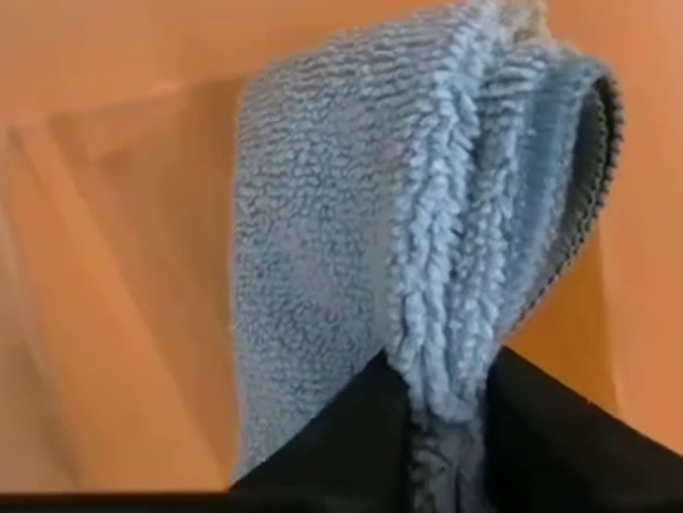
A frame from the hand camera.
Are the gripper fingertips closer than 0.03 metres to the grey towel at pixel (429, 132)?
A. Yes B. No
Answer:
B
